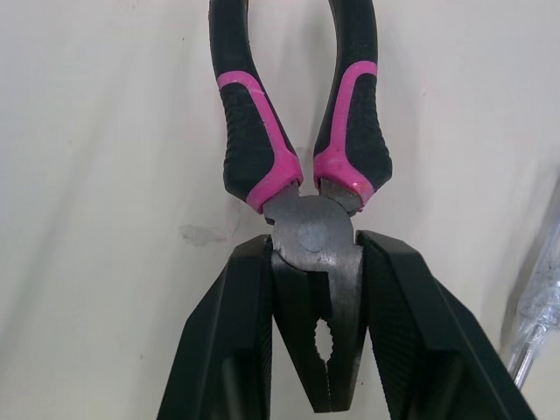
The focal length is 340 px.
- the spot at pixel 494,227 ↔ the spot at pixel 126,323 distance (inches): 6
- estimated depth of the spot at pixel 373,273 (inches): 3
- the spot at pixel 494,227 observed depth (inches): 5
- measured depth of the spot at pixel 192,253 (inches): 5
